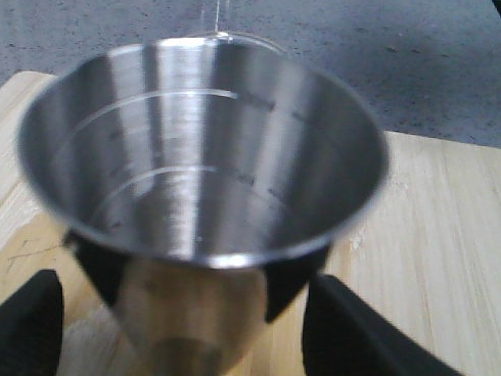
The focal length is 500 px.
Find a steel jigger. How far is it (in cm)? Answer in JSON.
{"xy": [203, 168], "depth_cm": 9.8}
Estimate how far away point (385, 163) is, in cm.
6.2
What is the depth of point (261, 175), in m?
0.093
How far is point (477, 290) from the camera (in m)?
0.190
